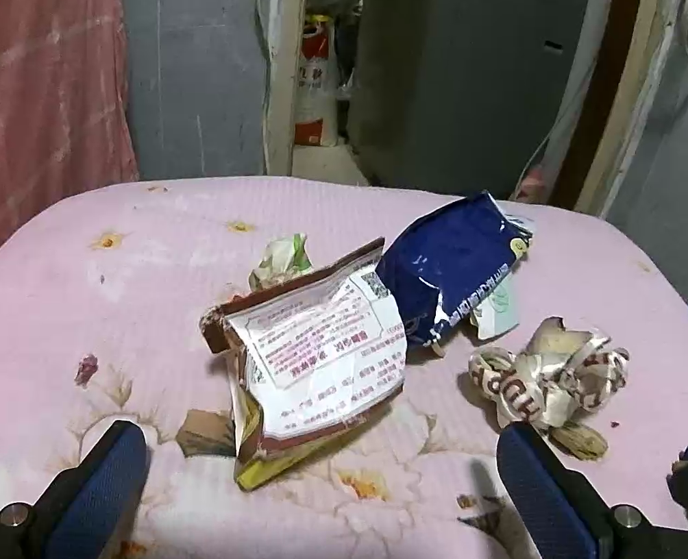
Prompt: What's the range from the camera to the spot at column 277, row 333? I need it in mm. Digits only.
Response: 128

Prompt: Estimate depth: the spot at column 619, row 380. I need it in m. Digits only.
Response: 0.122

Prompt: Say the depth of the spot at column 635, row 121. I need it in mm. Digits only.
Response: 701

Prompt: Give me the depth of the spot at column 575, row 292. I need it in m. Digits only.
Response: 0.217

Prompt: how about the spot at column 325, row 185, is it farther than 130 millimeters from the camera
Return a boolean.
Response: True

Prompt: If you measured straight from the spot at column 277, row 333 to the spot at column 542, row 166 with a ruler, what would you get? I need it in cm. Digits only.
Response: 124.9

